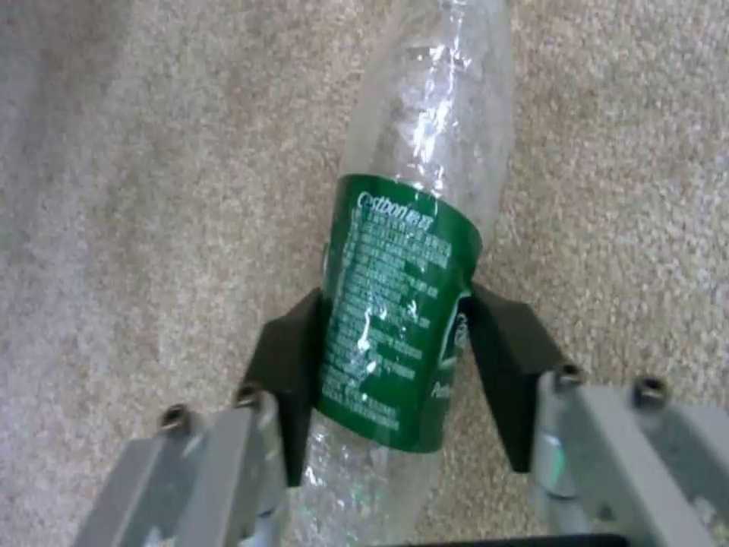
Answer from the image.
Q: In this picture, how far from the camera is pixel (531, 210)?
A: approximately 150 mm
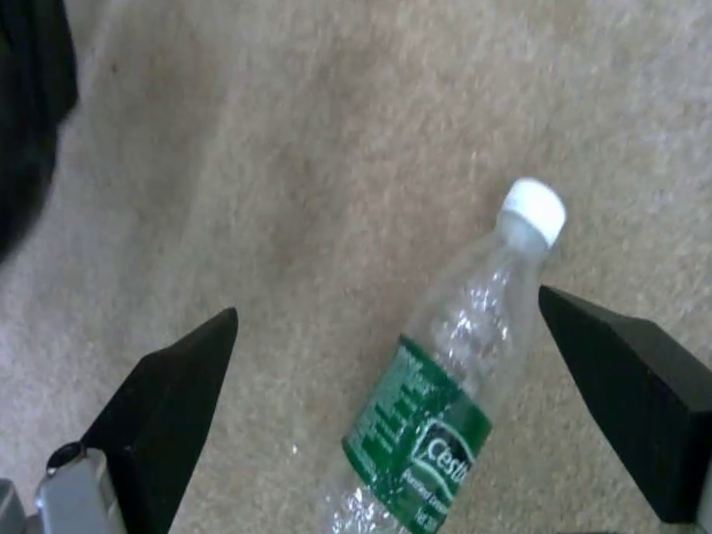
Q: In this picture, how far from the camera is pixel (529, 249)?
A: approximately 197 mm
